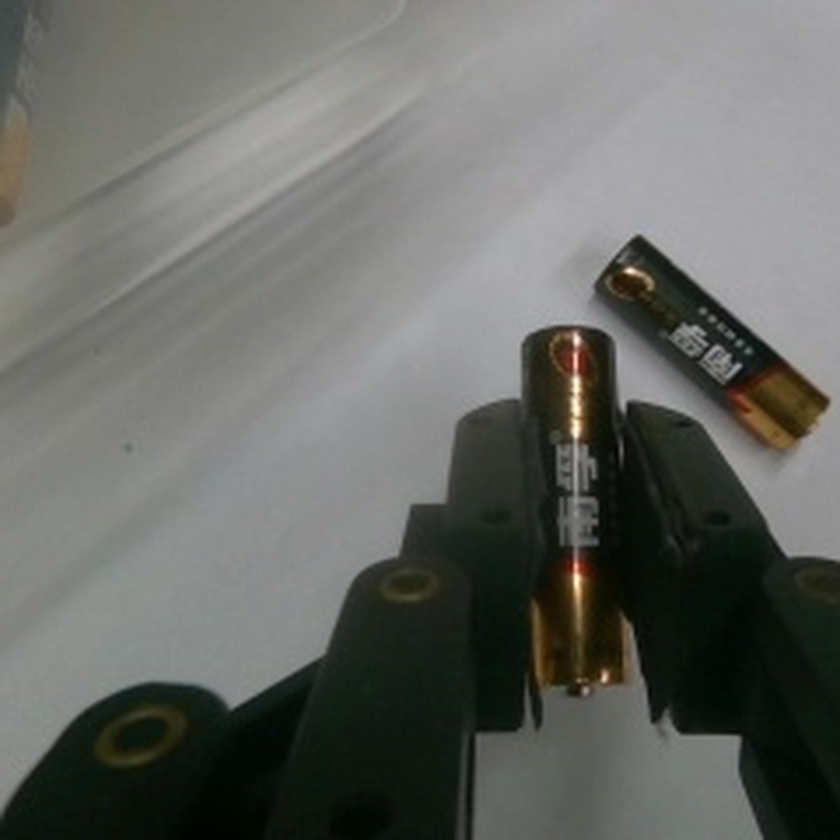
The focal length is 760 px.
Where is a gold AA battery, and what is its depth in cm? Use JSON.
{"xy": [568, 397], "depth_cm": 9.7}
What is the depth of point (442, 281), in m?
0.148
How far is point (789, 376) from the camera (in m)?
0.143
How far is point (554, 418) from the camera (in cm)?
9.7
